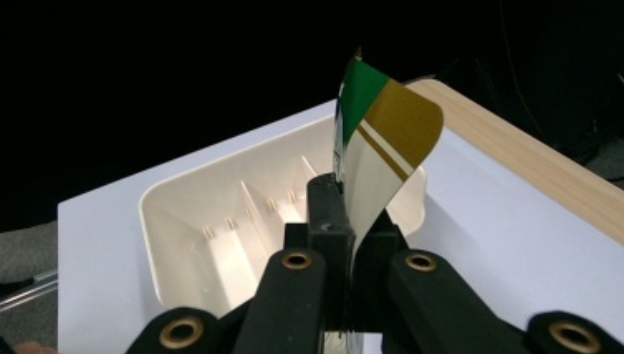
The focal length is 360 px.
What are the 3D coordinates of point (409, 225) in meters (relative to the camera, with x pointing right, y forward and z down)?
(0.090, 0.335, 0.045)

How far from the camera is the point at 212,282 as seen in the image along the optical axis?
0.355m

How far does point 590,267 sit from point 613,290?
24 millimetres

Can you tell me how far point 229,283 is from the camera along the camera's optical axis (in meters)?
0.353

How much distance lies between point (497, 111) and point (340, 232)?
4.996ft

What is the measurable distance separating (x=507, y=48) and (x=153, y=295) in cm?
138.0

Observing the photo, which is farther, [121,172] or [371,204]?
[121,172]

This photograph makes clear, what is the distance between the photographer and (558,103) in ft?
4.125

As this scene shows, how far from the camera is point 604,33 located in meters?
1.062

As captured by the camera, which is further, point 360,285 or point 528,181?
point 528,181

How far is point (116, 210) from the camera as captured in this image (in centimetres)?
43.9

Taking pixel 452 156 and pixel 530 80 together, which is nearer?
pixel 452 156

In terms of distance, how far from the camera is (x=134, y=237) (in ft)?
1.337

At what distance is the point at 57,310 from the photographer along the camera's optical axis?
1.098 meters

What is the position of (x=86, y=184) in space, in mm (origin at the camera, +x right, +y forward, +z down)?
(-701, 1092, 23)

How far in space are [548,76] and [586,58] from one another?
122mm

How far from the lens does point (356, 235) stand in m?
0.080
